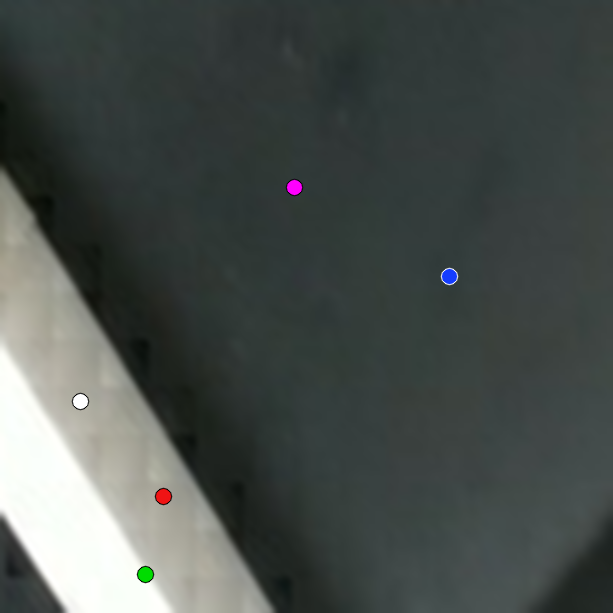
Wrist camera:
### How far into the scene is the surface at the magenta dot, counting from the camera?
23.5 centimetres

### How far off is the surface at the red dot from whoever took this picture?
24.7 centimetres

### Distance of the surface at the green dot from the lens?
23.2 centimetres

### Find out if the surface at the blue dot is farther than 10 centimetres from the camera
yes

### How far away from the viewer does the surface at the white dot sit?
23.6 centimetres

